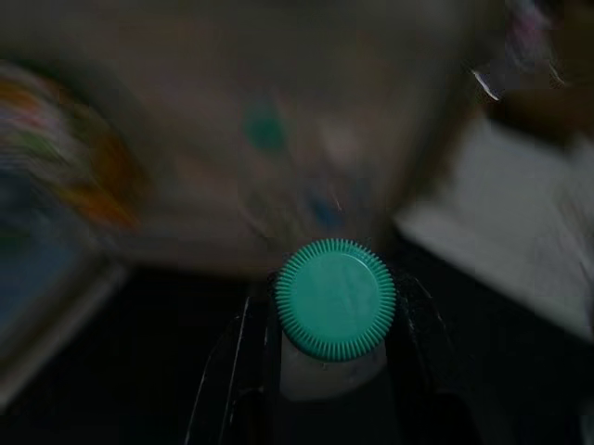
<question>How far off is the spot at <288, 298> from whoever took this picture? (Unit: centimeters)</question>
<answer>8.7</answer>
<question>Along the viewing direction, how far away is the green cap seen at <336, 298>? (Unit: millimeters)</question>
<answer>86</answer>
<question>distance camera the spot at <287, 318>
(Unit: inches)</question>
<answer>3.4</answer>
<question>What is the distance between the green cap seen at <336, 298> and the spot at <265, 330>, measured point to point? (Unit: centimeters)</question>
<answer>1.8</answer>
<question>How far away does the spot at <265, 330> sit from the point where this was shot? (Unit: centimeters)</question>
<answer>8.4</answer>
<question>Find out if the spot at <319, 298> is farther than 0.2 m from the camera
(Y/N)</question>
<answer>N.</answer>
